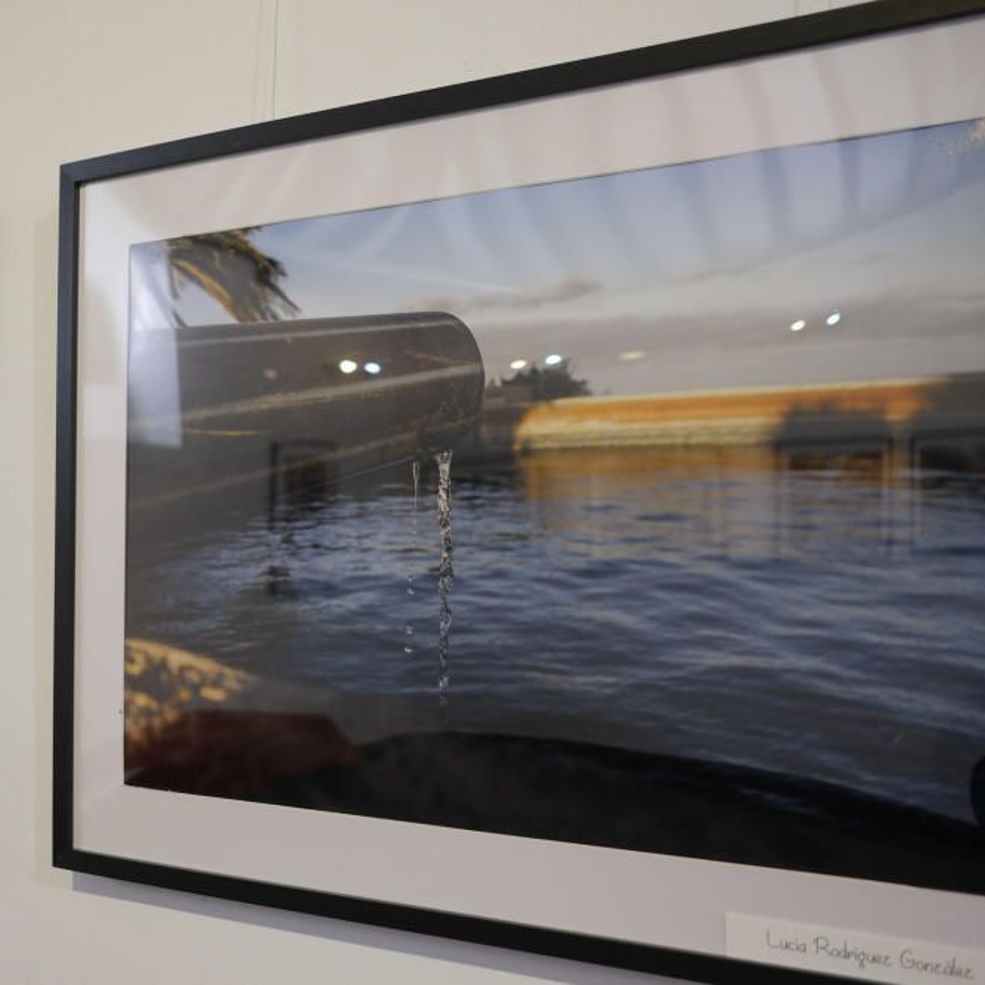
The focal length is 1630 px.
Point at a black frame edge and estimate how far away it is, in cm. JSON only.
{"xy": [64, 522], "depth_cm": 94.6}
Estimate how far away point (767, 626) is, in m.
0.74
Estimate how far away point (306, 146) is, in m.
0.88
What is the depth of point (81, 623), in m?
0.94
